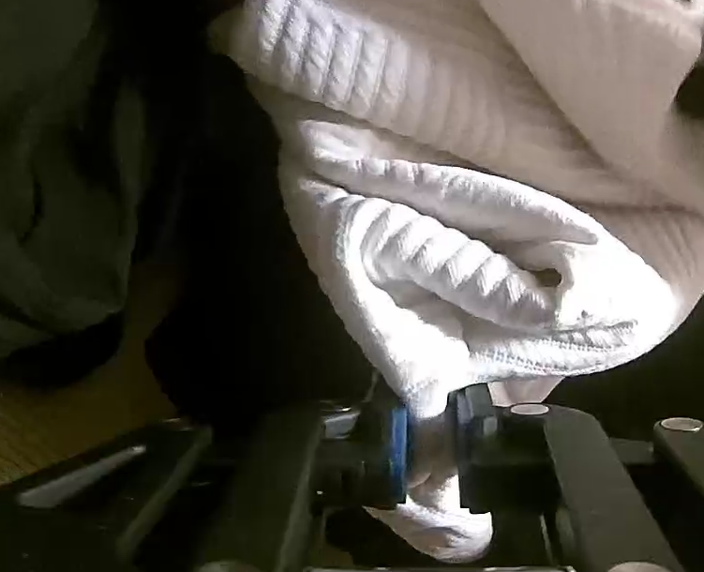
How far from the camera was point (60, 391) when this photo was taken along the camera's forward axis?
21.4 cm

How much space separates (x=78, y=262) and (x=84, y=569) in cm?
11.1

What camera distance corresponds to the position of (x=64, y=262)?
0.16 meters

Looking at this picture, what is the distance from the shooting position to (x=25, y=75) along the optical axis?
0.462ft

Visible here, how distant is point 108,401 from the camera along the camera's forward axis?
0.22 meters

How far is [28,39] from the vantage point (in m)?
0.14

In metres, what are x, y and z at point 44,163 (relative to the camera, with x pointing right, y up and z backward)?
(-0.073, 0.027, -0.151)

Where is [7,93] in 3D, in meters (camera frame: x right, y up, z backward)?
(-0.079, 0.040, -0.138)

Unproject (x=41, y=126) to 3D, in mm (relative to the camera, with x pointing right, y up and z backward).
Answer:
(-73, 35, -148)

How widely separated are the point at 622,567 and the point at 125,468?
6.1cm

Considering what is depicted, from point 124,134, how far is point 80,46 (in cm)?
2.4

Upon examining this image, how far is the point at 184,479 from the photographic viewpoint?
85 mm

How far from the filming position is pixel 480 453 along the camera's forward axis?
9.2 centimetres

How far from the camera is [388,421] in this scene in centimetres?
10.2

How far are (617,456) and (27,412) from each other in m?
0.19

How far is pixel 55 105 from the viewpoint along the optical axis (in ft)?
0.49
